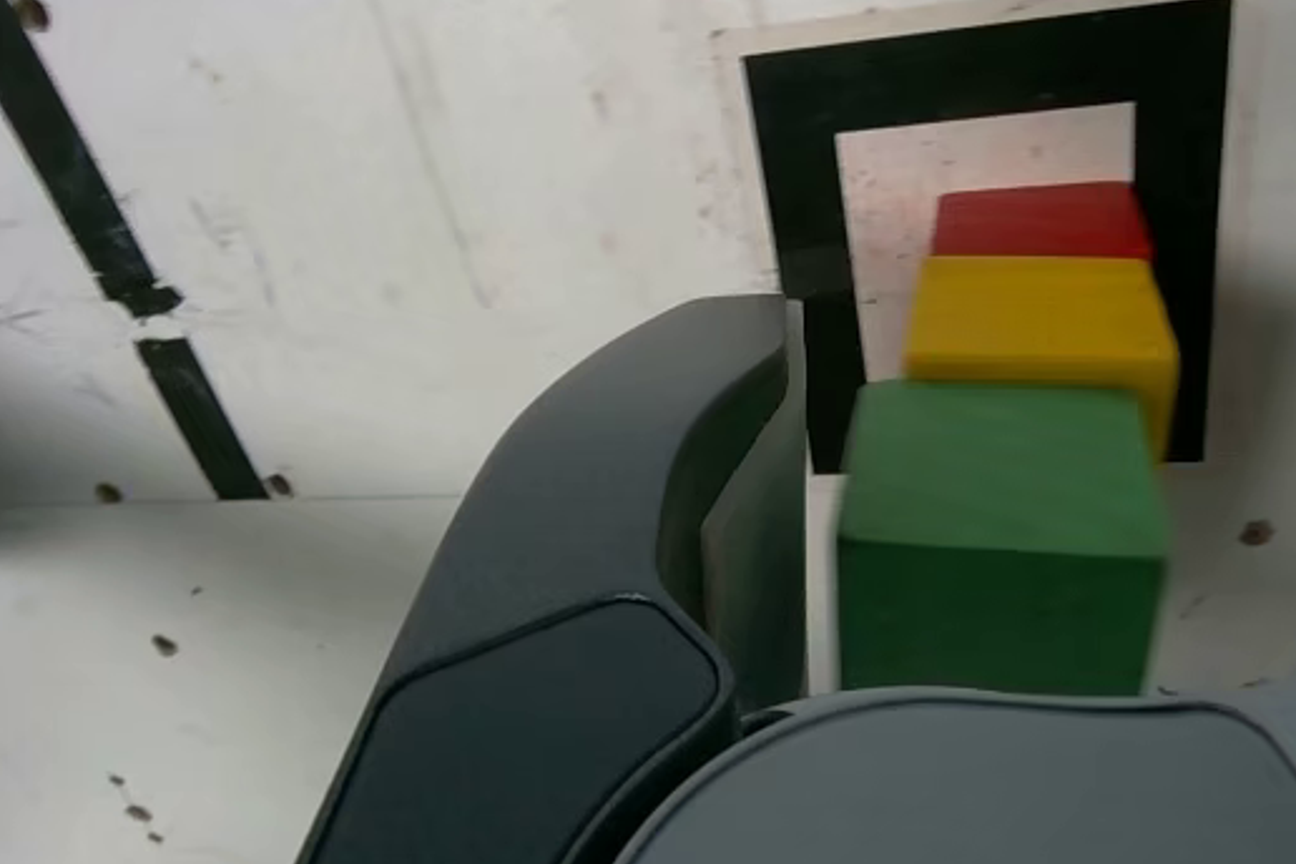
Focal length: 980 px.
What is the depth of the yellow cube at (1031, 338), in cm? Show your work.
Actual size ≈ 3.9 cm
Endpoints: (913, 317), (1175, 364)
Size in pixels = sqrt((1175 - 913)^2 + (364 - 317)^2) = 266 px
Distance = focal length * actual size / size in pixels = 980 * 3.9 / 266 = 14.4 cm
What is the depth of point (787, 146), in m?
0.21
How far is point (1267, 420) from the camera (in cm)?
23.2
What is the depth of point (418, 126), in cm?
22.6
